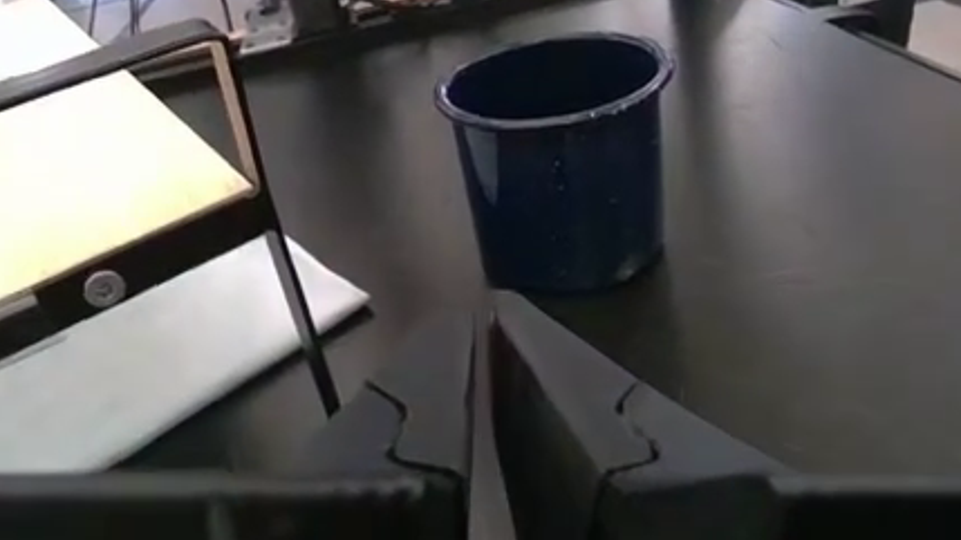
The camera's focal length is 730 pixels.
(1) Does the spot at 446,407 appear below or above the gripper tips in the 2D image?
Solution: below
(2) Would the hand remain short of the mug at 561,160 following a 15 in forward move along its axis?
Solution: no
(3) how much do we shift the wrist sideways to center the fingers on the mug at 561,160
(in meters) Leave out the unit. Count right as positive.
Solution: +0.046
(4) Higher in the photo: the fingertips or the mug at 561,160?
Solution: the mug at 561,160
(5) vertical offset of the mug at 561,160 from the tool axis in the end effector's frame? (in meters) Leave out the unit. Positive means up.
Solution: -0.024
